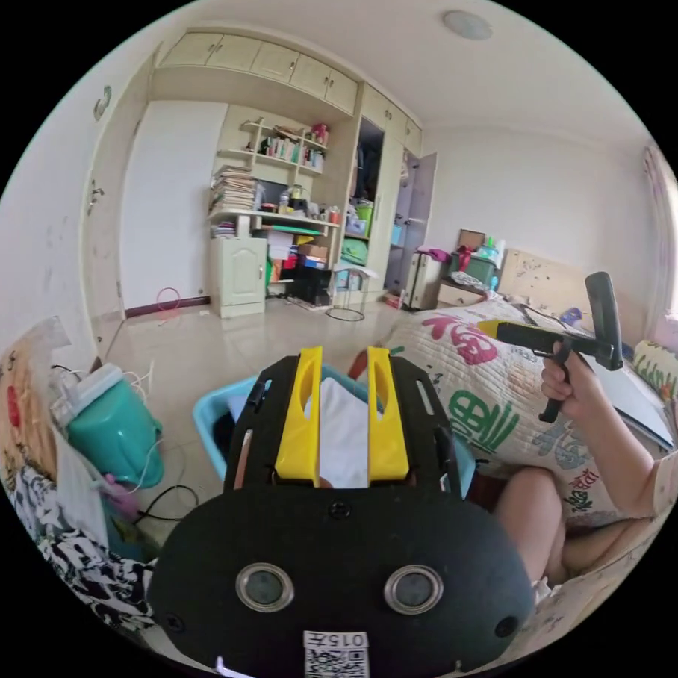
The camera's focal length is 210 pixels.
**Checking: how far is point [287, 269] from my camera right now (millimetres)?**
~2350 millimetres.

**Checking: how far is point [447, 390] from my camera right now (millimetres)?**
~420 millimetres.

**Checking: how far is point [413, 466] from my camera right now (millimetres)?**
~59 millimetres.

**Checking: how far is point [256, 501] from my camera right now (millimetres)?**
~45 millimetres.

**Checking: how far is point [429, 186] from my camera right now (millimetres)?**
~2404 millimetres.

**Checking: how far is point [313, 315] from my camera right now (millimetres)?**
~2123 millimetres.

